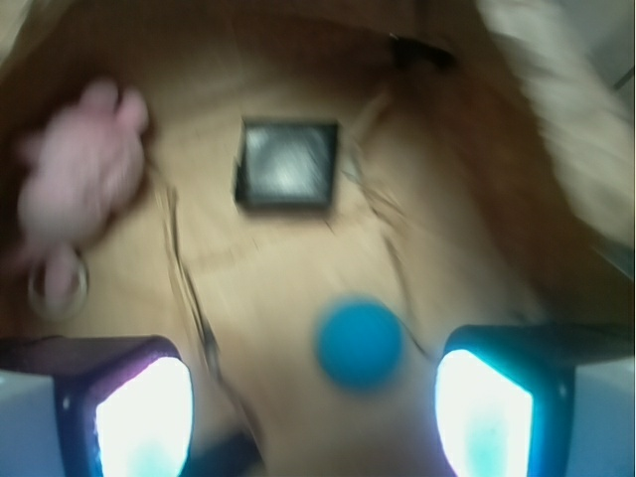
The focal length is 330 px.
Operator: Which of the spot at 258,114 or the spot at 46,148 is the shorter distance from the camera?
Robot: the spot at 46,148
Operator: camera to the spot at 421,407 distance pls
I need it in cm. A rough figure will do.
Robot: 16 cm
Operator: What depth does the camera see the spot at 318,319 at in cm? A rough figure will do.
Robot: 16 cm
Operator: Camera-to-spot at 364,300 range in cm? A rough figure will do.
Robot: 17 cm
